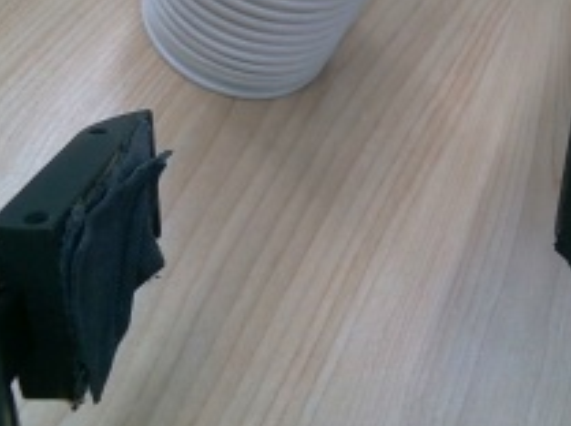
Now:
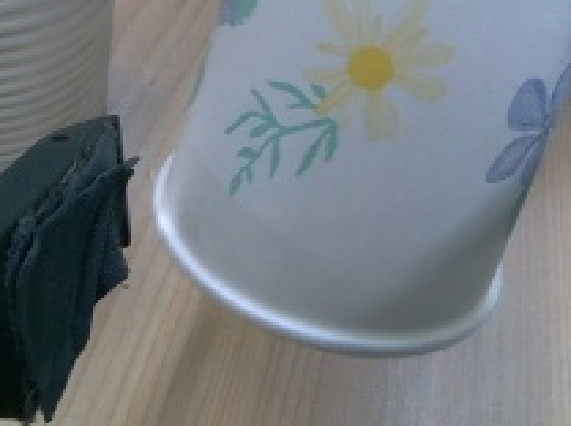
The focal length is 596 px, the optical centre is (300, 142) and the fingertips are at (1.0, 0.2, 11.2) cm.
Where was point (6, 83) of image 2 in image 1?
[301, 1]
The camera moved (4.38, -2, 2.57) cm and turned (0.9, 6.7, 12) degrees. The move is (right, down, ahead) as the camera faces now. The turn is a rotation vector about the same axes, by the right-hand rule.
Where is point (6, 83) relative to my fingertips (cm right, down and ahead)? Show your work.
In image 1: (301, 1)
Lens distortion: small
Corrected for the turn = (301, 1) rotated by (-0.9, -6.7, -12) degrees = (203, 20)
Disparity in x = 203 - 6 = 197 px
Pixels from centre = 203 - 300 = -97 px
Depth = (focal length * move right - pixels from centre * move ahead) / disparity = (596 * 4.38 - (-97) * 2.57) / 197 = (2610.48 - (-249.29)) / 197 = 2859.77 / 197 = 14.5 cm
Right of the camera = (x - centre x) * depth / focal length = (6 - 300) * 14.5 / 596 = -7.2 cm
Down from the camera = (y - centre y) * depth / focal length = (83 - 142) * 14.5 / 596 = -1.4 cm
Offset = (right, down, depth) - fingertips = (-7.2, -1.4, 14.5) - (1.0, 0.2, 11.2) = (-8.2, -1.6, 3.3) cm
Is that point where the fingertips would close? no
